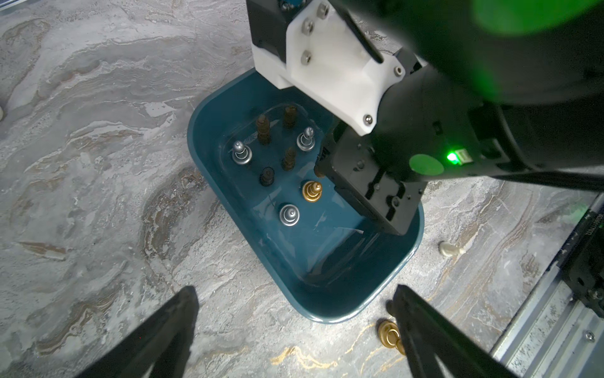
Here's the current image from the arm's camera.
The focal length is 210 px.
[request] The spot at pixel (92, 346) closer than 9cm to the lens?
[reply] No
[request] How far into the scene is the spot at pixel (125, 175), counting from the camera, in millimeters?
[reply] I'd estimate 251mm.
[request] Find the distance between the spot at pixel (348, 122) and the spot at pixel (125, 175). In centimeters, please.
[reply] Looks like 27.2cm.
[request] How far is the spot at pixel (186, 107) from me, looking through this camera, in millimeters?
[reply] The spot at pixel (186, 107) sits about 278mm away.
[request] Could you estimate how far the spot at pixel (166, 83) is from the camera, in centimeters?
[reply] The depth is 28.2cm.
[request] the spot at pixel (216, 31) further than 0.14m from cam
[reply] Yes
